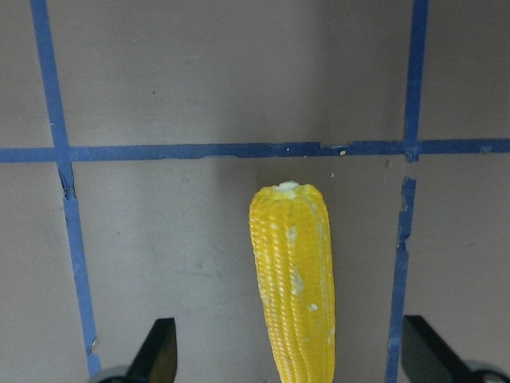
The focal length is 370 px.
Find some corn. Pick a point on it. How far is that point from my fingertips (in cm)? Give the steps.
Where the fingertips would meet: at (285, 325), depth: about 16.0 cm
Corn: at (289, 221), depth: about 22.1 cm
Forward = object depth - fingertip depth = 22.1 - 16.0 = 6.1 cm
Right of the fingertips: about 0.7 cm
Down from the fingertips: about -4.0 cm
Distance = sqrt(forward^2 + right^2 + down^2) = sqrt(6.1^2 + 0.7^2 + (-4.0)^2) = 7.3 cm
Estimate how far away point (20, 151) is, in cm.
25.1
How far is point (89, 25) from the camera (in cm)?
23.1
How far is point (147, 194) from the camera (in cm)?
26.1
